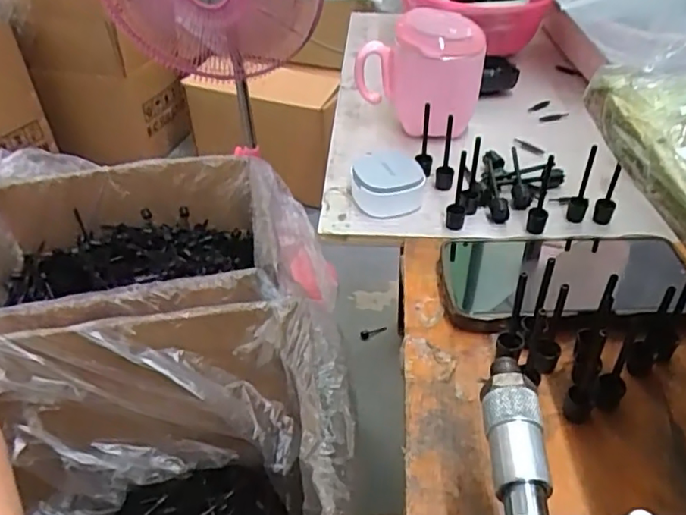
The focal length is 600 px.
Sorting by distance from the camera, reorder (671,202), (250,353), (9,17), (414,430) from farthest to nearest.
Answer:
(9,17) → (250,353) → (414,430) → (671,202)

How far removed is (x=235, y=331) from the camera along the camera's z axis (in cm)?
77.0

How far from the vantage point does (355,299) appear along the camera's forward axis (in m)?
1.403

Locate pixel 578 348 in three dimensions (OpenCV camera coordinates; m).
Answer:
(0.135, 0.052, 0.329)

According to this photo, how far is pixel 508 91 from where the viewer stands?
602 millimetres

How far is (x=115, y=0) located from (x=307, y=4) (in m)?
0.287

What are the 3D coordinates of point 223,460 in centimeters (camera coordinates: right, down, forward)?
(-17.4, 29.7, 88.8)

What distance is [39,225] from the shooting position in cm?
106.5

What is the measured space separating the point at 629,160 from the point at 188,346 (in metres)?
0.624

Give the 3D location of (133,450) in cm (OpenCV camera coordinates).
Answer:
(-28.0, 25.9, 82.4)

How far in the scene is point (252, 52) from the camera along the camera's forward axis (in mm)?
1221

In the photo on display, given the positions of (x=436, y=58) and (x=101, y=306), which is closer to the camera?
(x=436, y=58)

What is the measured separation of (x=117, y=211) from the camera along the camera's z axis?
1.064 metres

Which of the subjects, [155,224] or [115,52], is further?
[115,52]

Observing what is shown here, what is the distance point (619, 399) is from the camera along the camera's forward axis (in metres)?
0.308

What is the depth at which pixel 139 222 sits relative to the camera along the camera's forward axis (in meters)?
1.077

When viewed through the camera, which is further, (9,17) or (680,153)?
(9,17)

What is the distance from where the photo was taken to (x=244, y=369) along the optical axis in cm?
78.9

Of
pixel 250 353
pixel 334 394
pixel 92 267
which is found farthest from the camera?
pixel 92 267

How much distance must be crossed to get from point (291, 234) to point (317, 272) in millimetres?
83

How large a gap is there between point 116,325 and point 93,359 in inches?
2.13

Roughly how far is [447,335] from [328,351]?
341 millimetres

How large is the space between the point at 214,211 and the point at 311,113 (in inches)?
19.50
